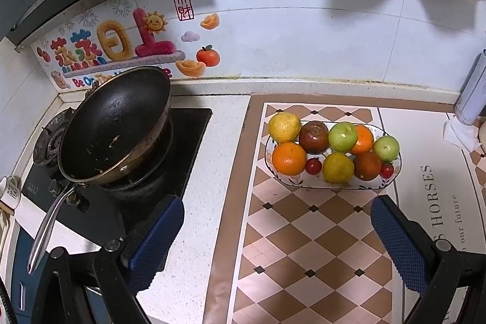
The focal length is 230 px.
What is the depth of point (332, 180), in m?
0.389
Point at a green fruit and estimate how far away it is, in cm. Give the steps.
Pixel: (344, 134)
Opposite edges: (328, 137), (358, 137)
Size in the image = 358 − 328 = 30 px
Actual size ≈ 5.4 cm
Distance = focal length × actual size ÷ size in the image = 230 × 5.4 ÷ 30 = 41.4 cm
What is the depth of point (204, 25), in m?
0.466
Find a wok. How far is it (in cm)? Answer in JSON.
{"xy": [113, 130], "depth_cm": 45.9}
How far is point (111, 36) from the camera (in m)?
0.480
